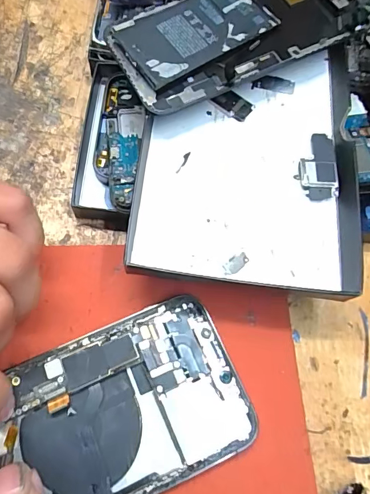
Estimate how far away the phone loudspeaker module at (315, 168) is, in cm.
20.6
